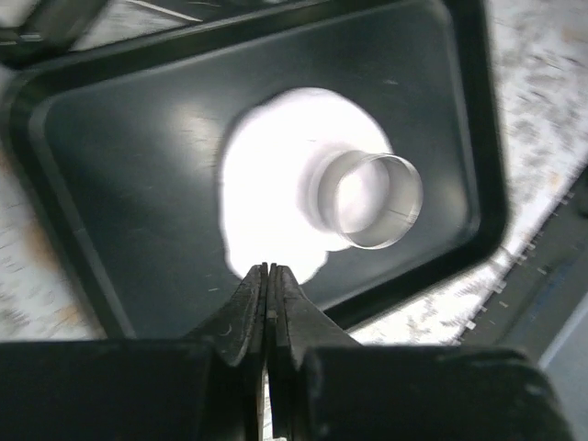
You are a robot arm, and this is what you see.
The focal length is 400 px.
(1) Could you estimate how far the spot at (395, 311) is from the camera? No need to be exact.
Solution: Approximately 0.33 m.
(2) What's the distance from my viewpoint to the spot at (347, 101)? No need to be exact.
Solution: Approximately 0.29 m.
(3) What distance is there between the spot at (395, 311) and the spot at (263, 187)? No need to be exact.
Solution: Approximately 0.15 m.
